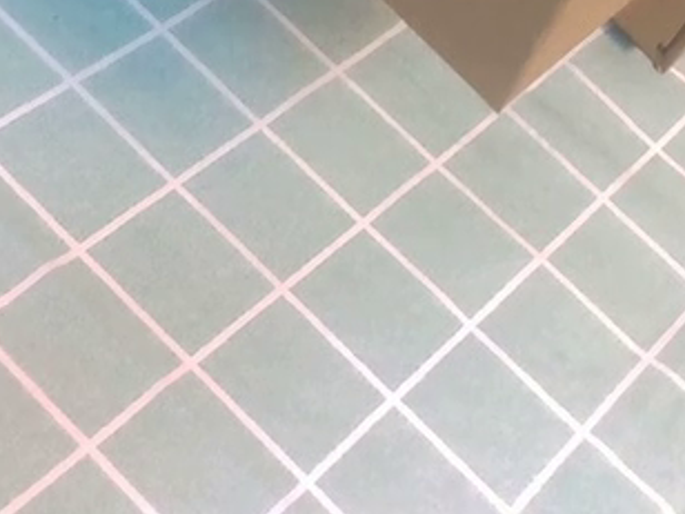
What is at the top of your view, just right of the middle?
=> It is a plain brown, box-like object with a corner pointing down.
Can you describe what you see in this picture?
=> A pale grey-green surface is crossed by a grid of whitish-pink lines, with a brown, box-like object at the top and part of another brownish object in the top right corner.
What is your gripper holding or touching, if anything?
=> Nothing that can be seen.
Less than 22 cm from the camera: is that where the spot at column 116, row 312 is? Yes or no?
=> no
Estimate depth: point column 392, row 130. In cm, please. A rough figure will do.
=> about 46 cm
